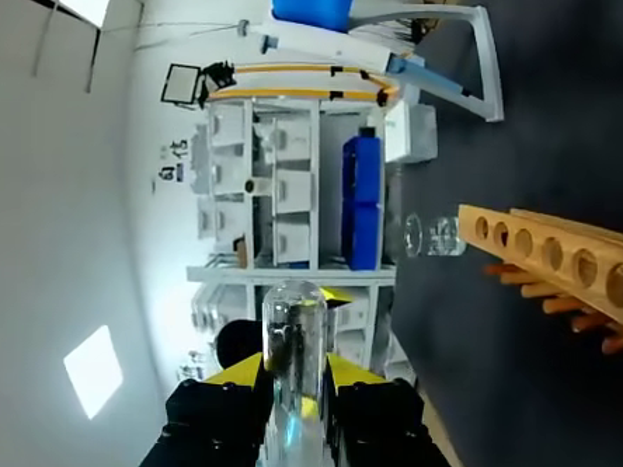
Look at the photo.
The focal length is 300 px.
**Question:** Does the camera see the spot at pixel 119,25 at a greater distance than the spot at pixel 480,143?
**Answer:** yes

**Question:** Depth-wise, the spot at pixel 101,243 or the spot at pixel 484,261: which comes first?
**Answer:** the spot at pixel 484,261

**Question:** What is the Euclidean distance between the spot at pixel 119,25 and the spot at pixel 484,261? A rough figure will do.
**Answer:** 3.0 m

